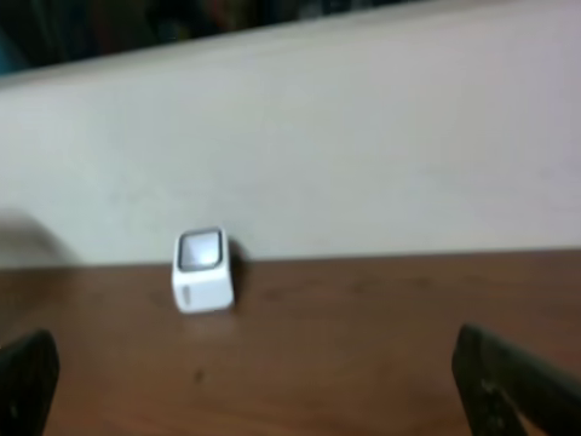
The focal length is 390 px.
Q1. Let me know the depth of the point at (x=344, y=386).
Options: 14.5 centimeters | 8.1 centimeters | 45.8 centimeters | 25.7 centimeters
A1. 45.8 centimeters

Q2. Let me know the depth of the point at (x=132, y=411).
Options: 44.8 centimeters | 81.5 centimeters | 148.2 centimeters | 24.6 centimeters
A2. 44.8 centimeters

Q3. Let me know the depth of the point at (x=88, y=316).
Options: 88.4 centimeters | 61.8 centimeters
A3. 61.8 centimeters

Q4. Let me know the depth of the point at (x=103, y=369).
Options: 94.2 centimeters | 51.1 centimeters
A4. 51.1 centimeters

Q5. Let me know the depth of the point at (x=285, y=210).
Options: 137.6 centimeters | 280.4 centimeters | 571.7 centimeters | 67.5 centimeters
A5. 67.5 centimeters

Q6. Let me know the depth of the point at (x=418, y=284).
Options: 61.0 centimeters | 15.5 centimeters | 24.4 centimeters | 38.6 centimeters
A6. 61.0 centimeters

